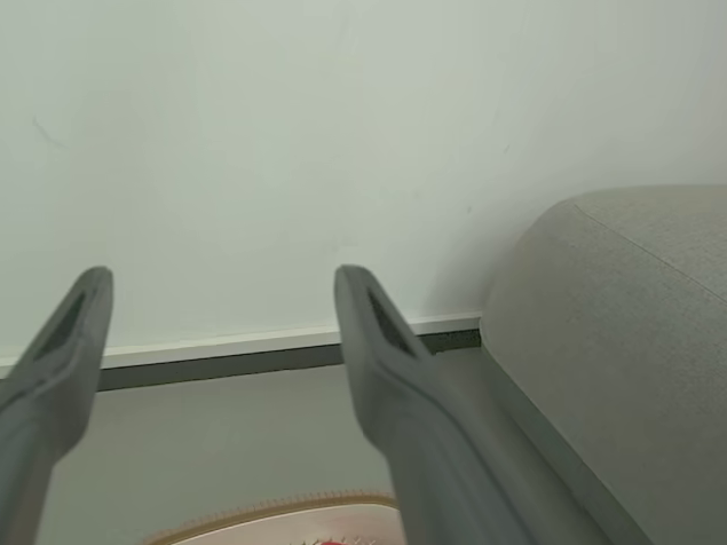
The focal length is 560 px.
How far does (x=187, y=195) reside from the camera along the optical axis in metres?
0.60

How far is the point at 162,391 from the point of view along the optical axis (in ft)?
2.33

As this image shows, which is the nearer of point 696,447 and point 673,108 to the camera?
point 696,447

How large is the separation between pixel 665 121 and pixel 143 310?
771 millimetres

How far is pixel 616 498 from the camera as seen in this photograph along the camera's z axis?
0.62 metres

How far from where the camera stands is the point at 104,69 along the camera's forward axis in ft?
1.63

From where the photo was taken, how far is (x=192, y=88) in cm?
55.0

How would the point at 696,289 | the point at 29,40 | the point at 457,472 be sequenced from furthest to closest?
1. the point at 696,289
2. the point at 29,40
3. the point at 457,472

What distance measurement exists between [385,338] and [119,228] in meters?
0.56

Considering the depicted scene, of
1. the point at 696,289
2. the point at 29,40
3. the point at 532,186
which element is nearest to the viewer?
the point at 29,40

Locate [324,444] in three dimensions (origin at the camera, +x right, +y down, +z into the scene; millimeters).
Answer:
(-48, 219, 717)

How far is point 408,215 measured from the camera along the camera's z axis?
2.526ft

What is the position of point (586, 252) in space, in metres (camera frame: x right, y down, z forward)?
(0.232, -0.021, 0.667)

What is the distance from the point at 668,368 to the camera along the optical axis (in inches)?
22.72

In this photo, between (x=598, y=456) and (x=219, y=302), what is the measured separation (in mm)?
445

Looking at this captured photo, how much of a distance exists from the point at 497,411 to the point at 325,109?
45.4 centimetres

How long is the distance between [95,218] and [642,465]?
59.8 cm

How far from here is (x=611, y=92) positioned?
821 mm

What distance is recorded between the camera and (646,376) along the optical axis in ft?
1.94

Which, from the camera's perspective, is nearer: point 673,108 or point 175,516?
point 175,516

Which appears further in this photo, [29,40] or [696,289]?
[696,289]

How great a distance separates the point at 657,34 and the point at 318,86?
467 millimetres

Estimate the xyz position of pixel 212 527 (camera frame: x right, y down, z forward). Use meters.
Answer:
(-0.118, 0.207, 0.434)
